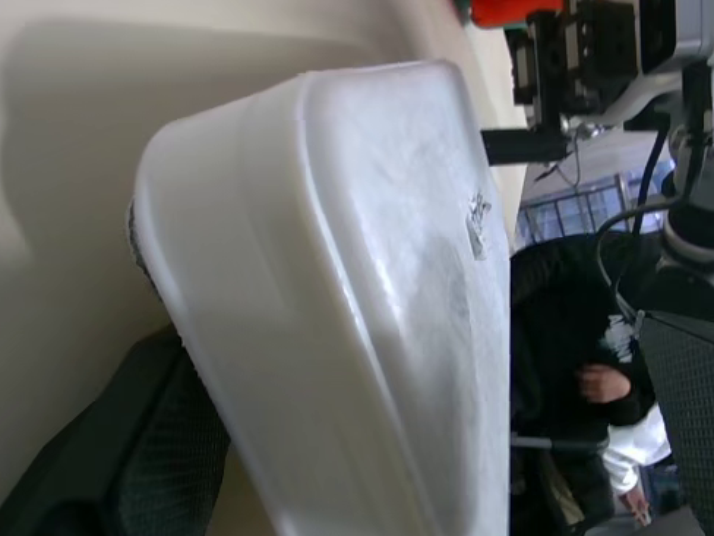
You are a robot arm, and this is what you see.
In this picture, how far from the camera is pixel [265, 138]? ~62 millimeters
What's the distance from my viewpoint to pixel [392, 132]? ~84 millimeters
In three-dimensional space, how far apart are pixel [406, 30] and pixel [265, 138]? ~223 millimeters
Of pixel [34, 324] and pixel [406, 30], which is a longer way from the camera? pixel [406, 30]
